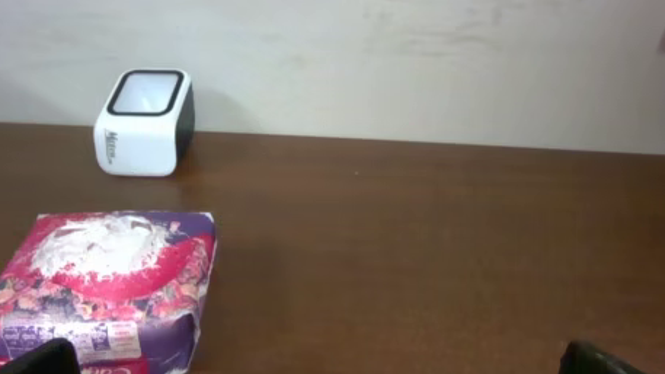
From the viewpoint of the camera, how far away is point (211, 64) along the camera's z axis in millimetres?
599

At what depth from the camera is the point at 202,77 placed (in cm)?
60.8

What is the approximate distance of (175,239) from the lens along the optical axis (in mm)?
312

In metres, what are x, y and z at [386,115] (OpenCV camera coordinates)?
(0.069, -0.092, 0.617)

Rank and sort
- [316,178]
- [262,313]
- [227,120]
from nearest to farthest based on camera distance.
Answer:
[262,313] < [316,178] < [227,120]

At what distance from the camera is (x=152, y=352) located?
10.19 inches

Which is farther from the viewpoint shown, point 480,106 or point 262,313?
point 480,106

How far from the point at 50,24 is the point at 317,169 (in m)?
0.393

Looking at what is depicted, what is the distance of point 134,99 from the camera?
0.527 m

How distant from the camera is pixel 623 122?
1.968 feet

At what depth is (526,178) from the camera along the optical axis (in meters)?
0.550

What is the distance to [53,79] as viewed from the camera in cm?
62.1

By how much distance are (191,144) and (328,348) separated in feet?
1.231

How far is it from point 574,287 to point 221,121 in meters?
0.458

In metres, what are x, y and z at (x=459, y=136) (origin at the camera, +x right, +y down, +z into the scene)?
(0.164, -0.066, 0.624)

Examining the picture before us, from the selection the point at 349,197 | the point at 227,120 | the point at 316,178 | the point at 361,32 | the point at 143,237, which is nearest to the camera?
the point at 143,237

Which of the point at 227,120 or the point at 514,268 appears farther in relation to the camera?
the point at 227,120

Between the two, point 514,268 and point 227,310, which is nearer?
point 227,310

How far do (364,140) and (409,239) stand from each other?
0.757 ft

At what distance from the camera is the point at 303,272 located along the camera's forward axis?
0.386 metres

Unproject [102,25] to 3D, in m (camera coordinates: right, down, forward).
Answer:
(-0.291, -0.204, 0.584)

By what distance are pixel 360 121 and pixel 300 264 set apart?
0.914 ft

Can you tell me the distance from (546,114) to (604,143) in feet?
0.289
